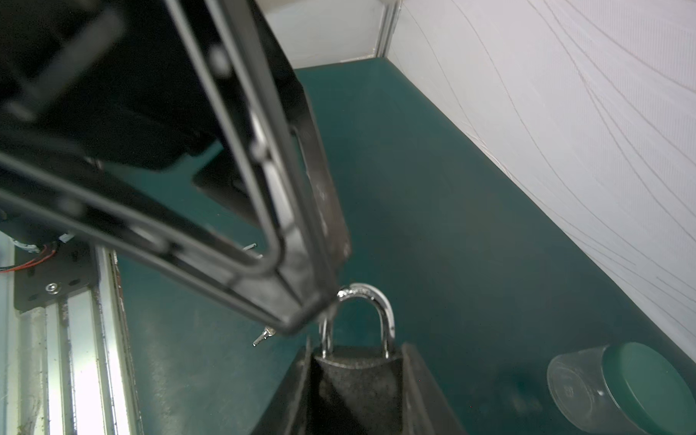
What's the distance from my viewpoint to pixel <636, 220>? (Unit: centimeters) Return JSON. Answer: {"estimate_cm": 43.0}
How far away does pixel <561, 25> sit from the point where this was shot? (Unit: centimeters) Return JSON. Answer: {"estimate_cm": 42.8}
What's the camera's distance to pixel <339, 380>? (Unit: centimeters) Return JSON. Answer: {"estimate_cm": 8.3}
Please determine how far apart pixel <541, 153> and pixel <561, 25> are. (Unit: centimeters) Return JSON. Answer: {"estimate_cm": 21.3}
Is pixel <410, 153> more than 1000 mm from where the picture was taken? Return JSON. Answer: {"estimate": false}
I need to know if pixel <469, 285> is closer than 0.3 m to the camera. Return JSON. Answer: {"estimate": false}
